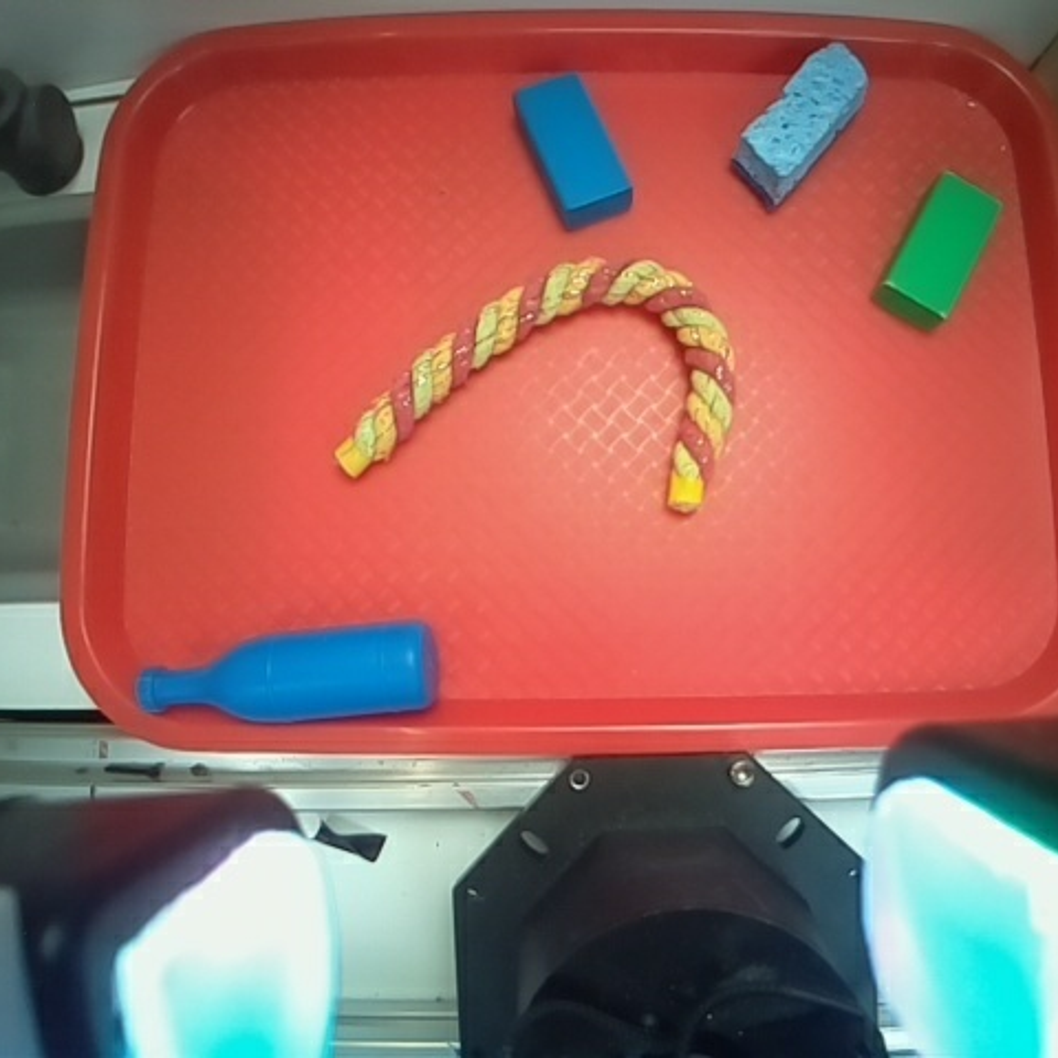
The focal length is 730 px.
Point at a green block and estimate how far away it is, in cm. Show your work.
Pixel: (940, 250)
Opposite edges: (907, 234), (973, 270)
Apparent size = sqrt((973 - 907)^2 + (270 - 234)^2) = 75 px
True size ≈ 3.1 cm
Depth = focal length * true size / apparent size = 730 * 3.1 / 75 = 30.2 cm
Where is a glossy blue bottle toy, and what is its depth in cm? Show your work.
Pixel: (303, 675)
Opposite edges: (282, 635), (290, 722)
Apparent size = sqrt((290 - 282)^2 + (722 - 635)^2) = 87 px
True size ≈ 3.2 cm
Depth = focal length * true size / apparent size = 730 * 3.2 / 87 = 26.9 cm
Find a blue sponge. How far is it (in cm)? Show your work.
Pixel: (803, 122)
Opposite edges: (777, 99), (830, 146)
Apparent size = sqrt((830 - 777)^2 + (146 - 99)^2) = 71 px
True size ≈ 2.9 cm
Depth = focal length * true size / apparent size = 730 * 2.9 / 71 = 29.8 cm
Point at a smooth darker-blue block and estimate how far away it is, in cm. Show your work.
Pixel: (571, 148)
Opposite edges: (539, 165), (607, 134)
Apparent size = sqrt((607 - 539)^2 + (165 - 134)^2) = 75 px
True size ≈ 3.1 cm
Depth = focal length * true size / apparent size = 730 * 3.1 / 75 = 30.2 cm
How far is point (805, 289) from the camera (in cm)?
30.1
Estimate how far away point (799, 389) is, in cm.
29.6
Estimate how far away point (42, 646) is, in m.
0.29
